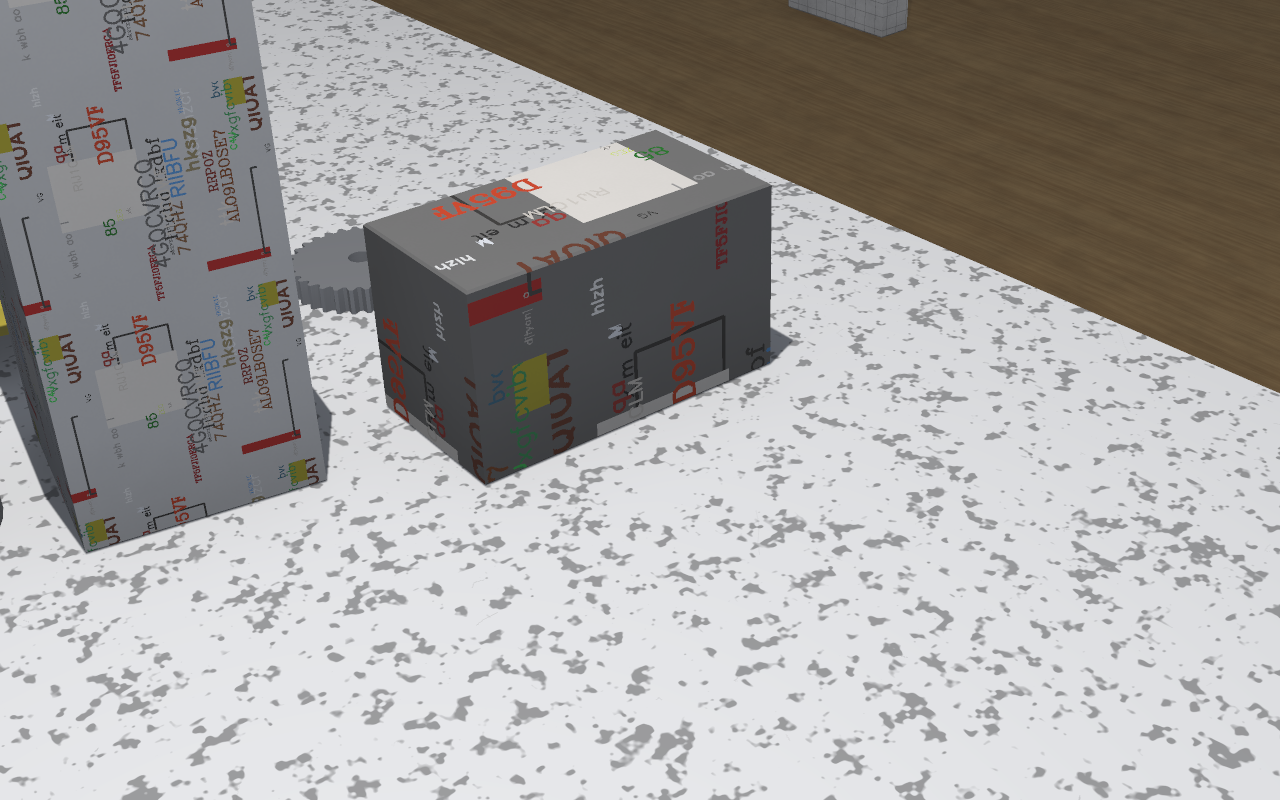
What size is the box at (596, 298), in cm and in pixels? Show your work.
True size ≈ 13.4 cm
Edges: (382, 368), (770, 242)
Apparent size = √((770 - 382)² + (368 - 242)²) = 408 px
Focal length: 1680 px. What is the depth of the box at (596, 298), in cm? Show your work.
Depth = focal length × true size / apparent size = 1680 × 13.4 / 408 = 55.2 cm
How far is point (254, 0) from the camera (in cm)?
94.1
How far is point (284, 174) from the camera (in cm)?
73.1
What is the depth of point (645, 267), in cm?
52.3
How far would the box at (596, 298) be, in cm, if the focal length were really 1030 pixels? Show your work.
Depth = focal length × true size / apparent size = 1030 × 13.4 / 408 = 33.8 cm
